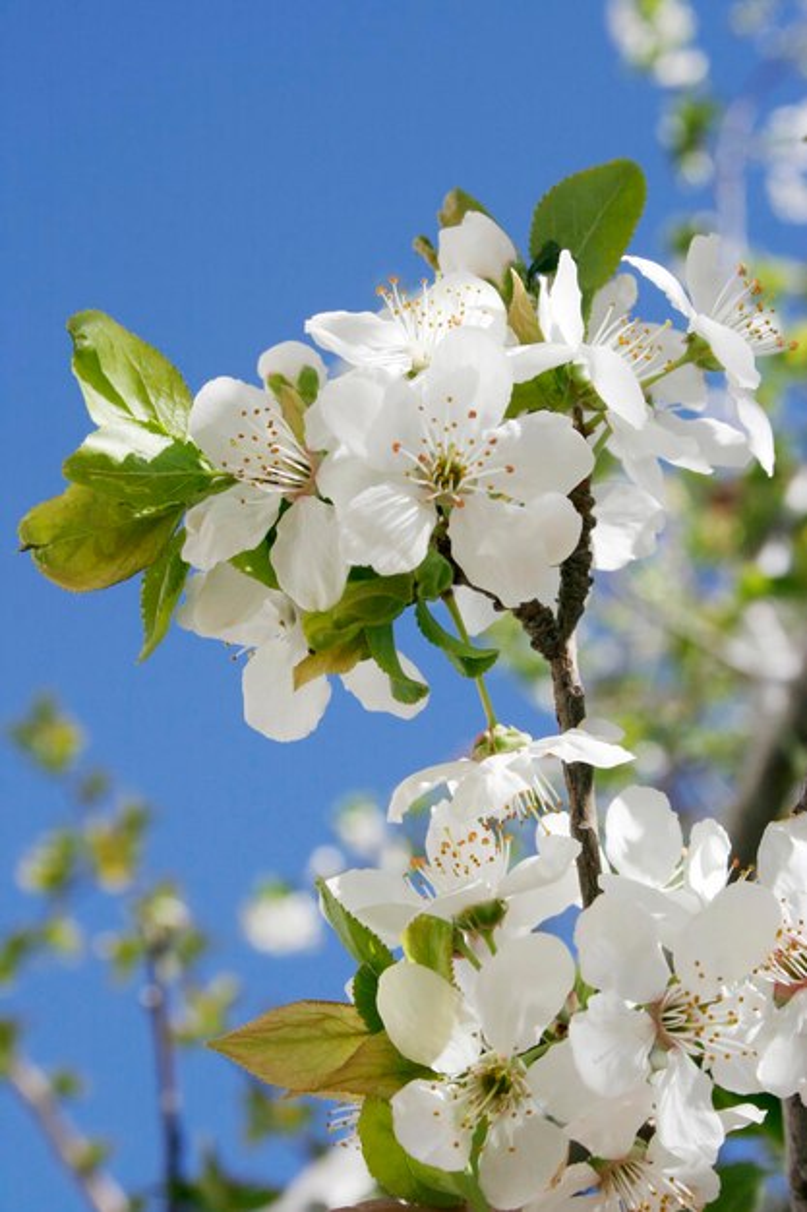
**Tell me how far it is between the flower petal located at (523,990) and the surface at (448,872). Use millimetres. Format: JSON**
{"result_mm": 28}

**What's the distance from my viewpoint to the blossom cluster located at (459,454) in millimetres? Format: JSON**
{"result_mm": 259}

**Can you estimate how far the surface at (262,467) is from the small green leaflet located at (320,1052) in millimetres? Format: JSON**
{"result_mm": 64}

**Estimate the camera's range to the blossom stem located at (477,680). Use millimetres. Format: JSON**
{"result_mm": 265}

**Give me the range from the camera to the white petal located at (513,545). Use millimetres. Format: JSON**
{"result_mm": 257}

**What distance is the small green leaflet located at (320,1052) from the camera at in millimetres? Format: JSON**
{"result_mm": 253}

**The twig located at (571,686) to the white petal located at (513,545), how far in millimetres? Format: JSON**
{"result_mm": 20}

**The flower petal located at (523,990): less than 350 mm from camera? Format: JSON**
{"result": true}

